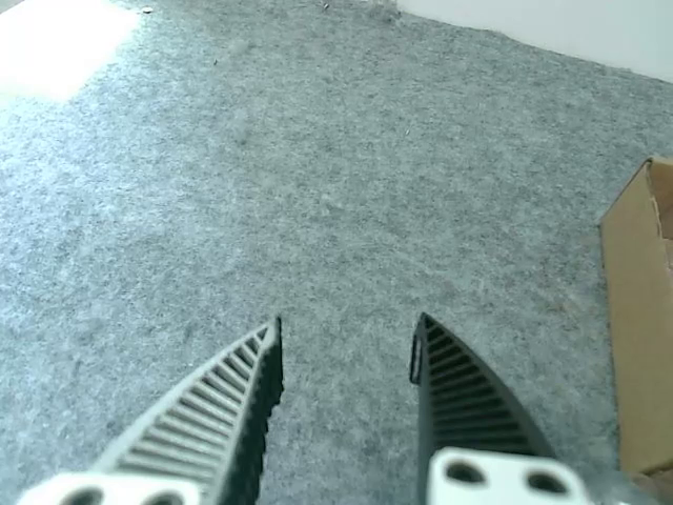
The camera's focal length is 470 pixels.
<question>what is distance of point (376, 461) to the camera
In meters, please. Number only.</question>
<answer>0.211</answer>
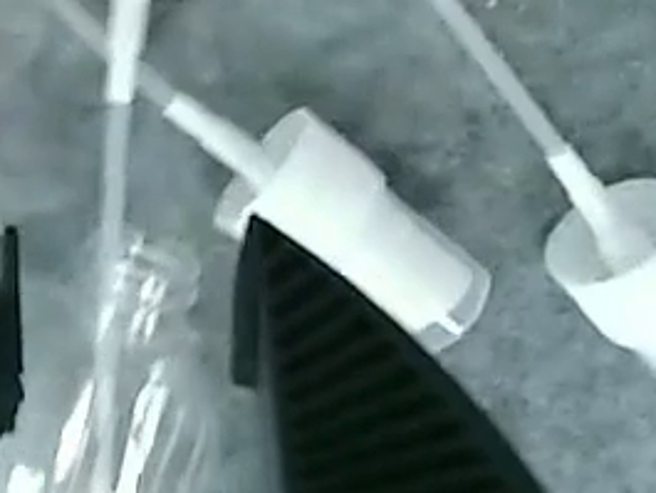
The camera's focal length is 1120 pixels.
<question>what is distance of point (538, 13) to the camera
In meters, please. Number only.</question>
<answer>0.185</answer>
